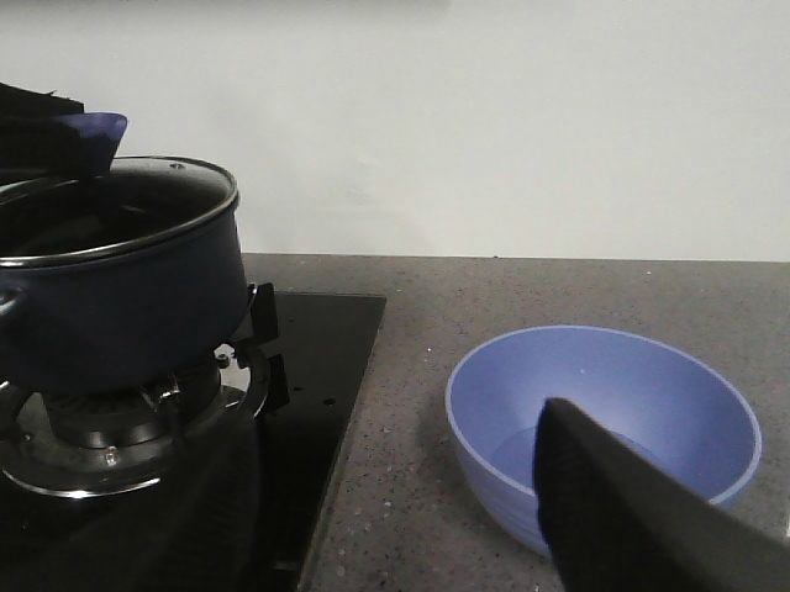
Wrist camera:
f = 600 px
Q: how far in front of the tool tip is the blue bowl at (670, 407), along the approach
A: 7.7 inches
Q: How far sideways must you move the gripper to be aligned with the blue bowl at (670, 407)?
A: right 6.1 inches
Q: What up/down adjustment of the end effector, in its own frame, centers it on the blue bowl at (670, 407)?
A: down 4.5 inches
